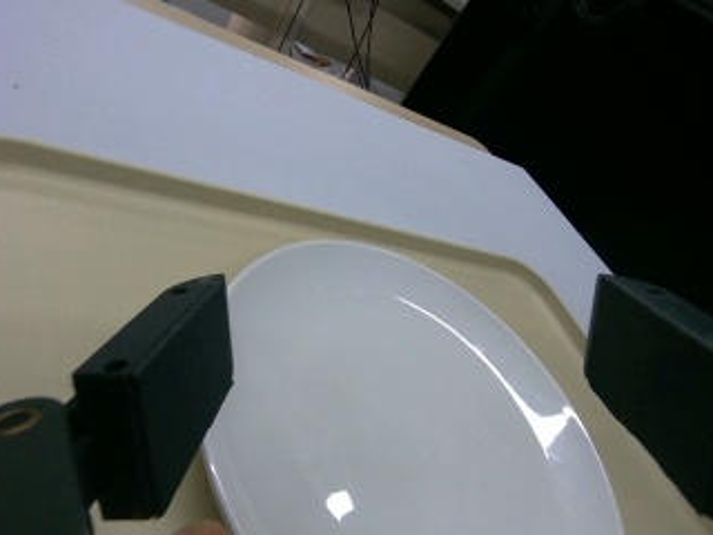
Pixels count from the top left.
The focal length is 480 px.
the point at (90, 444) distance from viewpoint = 6.4 cm
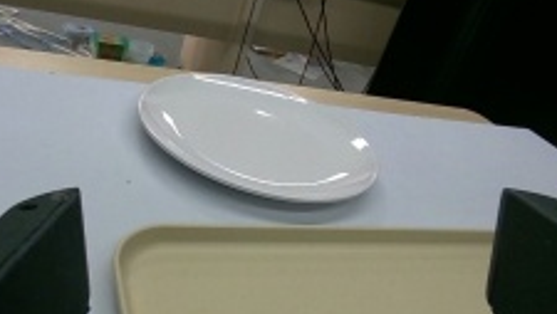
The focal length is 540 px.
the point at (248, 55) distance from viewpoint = 174.3 cm
